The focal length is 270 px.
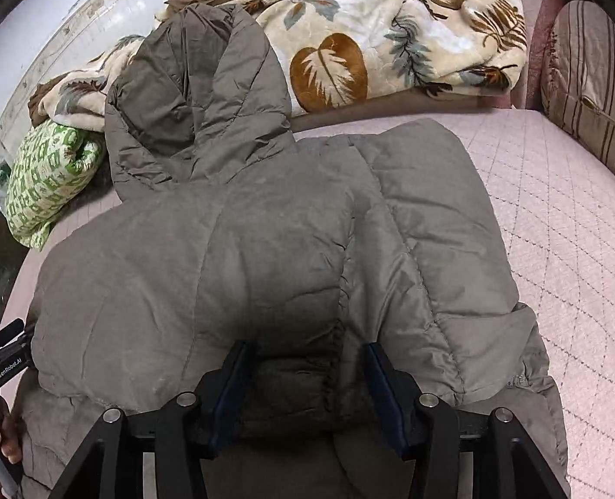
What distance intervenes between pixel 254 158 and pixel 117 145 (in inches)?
8.69

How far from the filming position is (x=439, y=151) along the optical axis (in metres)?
0.152

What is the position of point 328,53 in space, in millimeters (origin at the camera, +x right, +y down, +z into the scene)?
(28, -275, 298)

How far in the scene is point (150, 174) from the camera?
0.298 meters

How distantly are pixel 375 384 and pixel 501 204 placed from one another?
0.665 feet

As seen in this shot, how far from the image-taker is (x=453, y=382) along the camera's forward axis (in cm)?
8.3

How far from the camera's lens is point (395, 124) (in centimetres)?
33.5

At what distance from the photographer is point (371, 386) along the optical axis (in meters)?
0.086

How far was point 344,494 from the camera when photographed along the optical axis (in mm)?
74

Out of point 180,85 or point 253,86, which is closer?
point 253,86

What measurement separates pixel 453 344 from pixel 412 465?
54 mm

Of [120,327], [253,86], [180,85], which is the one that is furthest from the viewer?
[180,85]

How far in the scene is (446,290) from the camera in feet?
0.336

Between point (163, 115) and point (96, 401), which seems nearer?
point (96, 401)

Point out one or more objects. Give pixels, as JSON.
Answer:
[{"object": "grey-brown padded hooded jacket", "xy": [269, 240]}, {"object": "striped cushion", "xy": [594, 89]}, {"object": "pink quilted bed", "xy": [573, 262]}, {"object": "leaf-patterned blanket", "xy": [377, 37]}]

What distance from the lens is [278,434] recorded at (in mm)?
97

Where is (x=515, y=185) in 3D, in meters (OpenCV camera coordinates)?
(0.204, -0.070, 0.199)

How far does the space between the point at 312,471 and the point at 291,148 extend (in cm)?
26.3
